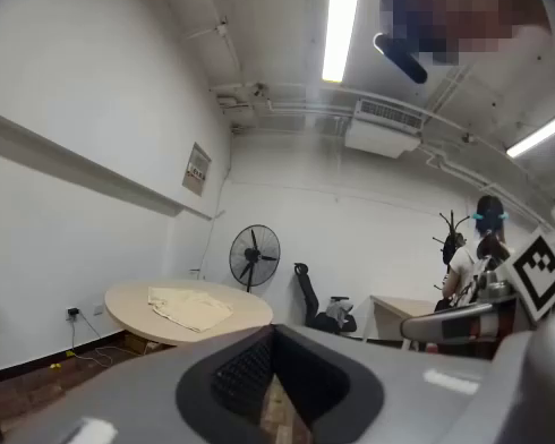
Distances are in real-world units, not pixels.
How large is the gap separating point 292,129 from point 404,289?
9.812ft

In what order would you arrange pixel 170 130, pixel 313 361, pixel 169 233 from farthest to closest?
1. pixel 169 233
2. pixel 170 130
3. pixel 313 361

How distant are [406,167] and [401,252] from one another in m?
1.402

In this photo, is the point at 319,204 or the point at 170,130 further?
the point at 319,204

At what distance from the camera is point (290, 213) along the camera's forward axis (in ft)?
8.063

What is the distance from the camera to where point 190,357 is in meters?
0.056

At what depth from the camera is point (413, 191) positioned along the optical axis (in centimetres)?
235.6

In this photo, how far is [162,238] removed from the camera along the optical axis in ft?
5.447

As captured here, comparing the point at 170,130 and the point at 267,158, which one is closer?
the point at 170,130

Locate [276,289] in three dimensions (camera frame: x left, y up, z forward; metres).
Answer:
(0.003, -0.936, 2.249)

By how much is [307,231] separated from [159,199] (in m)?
1.883

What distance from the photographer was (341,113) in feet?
6.925

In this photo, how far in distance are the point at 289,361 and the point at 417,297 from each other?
304.5 centimetres

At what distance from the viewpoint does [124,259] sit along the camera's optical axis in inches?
45.86

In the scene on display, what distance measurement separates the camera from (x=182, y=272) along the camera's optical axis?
6.385ft

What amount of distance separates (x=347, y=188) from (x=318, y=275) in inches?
52.76

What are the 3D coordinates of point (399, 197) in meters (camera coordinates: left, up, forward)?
(-1.874, 0.414, 2.360)

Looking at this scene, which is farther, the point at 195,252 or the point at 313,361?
the point at 195,252

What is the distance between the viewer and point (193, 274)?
7.059ft

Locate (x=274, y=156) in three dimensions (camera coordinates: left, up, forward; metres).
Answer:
(0.040, 1.037, 2.661)

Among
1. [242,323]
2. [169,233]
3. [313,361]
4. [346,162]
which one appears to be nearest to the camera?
[313,361]

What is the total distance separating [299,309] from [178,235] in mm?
1867

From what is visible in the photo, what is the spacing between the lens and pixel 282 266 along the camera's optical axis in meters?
2.311
